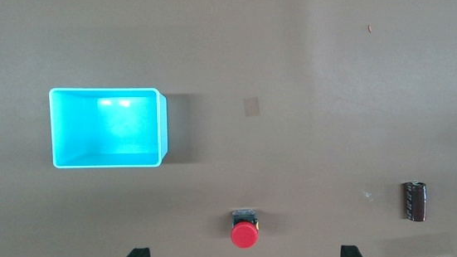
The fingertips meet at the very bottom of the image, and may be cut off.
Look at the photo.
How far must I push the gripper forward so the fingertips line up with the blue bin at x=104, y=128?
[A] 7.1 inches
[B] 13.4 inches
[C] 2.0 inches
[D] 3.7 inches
[B]
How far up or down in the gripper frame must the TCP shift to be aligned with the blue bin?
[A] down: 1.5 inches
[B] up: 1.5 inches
[B]
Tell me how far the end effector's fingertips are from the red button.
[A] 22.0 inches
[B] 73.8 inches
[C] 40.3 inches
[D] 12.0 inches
[D]
